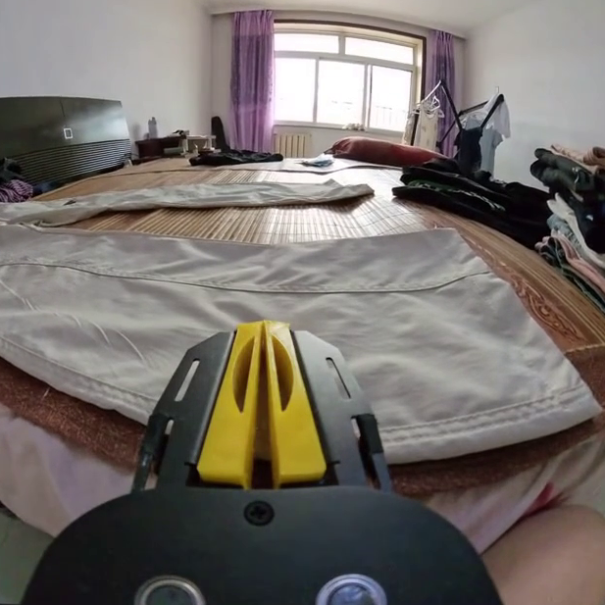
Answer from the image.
Input: How far back from the lens is point 52,114 in centimetres?
Output: 113.0
Input: Please report the distance between the lens and point 376,370. I need it in centimetres.
Output: 19.9
Input: From point 146,86, how far is point 290,223 in centimetres?
Output: 309.0
